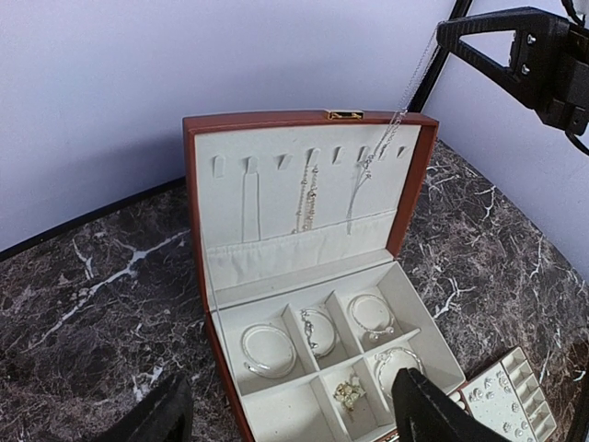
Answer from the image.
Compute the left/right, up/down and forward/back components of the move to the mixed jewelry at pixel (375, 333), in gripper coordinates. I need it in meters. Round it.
Right by 0.10 m; down by 0.17 m; forward by 0.20 m.
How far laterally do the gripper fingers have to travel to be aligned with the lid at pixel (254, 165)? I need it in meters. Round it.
Left by 0.03 m.
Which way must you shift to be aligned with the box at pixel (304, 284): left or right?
Right.
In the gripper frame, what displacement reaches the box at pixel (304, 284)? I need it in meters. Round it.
Right by 0.01 m; down by 0.10 m; forward by 0.20 m.
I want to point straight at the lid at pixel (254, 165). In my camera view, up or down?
Up.
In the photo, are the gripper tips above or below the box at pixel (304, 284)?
Below.
